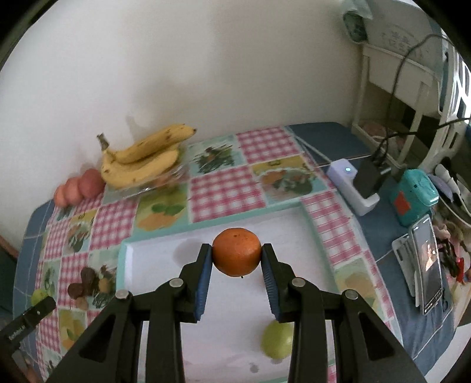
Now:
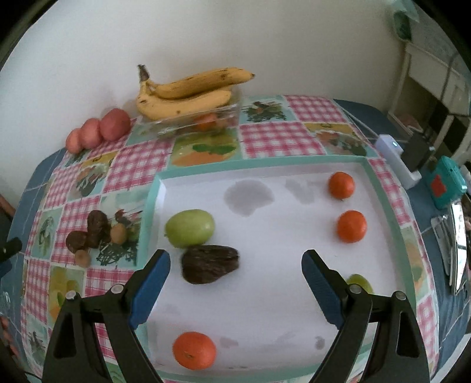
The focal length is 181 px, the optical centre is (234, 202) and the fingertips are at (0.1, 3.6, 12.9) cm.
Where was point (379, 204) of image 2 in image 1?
[315, 247]
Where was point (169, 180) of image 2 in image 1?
[133, 244]
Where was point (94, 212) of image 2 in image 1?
[85, 269]
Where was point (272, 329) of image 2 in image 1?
[215, 354]
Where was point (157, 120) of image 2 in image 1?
[119, 188]
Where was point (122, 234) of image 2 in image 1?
[107, 285]
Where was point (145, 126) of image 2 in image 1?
[113, 191]
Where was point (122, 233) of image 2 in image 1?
[107, 285]
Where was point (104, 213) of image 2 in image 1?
[93, 269]
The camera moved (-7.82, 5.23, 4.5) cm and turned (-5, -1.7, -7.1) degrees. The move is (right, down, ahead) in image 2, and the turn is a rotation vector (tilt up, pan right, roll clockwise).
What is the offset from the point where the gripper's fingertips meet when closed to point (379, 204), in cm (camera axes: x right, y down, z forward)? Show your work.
Same point in image 1: (315, 247)
Lens distortion: too large to triangulate
Depth by eye ≈ 18.2 cm
Right of the camera ≈ 19.0 cm
Down from the camera ≈ 0.3 cm
Offset = (right, down, depth) - fingertips = (19.0, 0.3, 18.2) - (0.1, 3.6, 12.9) = (18.9, -3.3, 5.3) cm
Between the fingers? no
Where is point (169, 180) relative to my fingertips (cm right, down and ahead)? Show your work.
Same point in image 1: (133, 244)
Lens distortion: too large to triangulate
Depth by eye ≈ 22.0 cm
Right of the camera ≈ -8.4 cm
Down from the camera ≈ -2.8 cm
Offset = (right, down, depth) - fingertips = (-8.4, -2.8, 22.0) - (0.1, 3.6, 12.9) = (-8.5, -6.4, 9.1) cm
Between the fingers? no
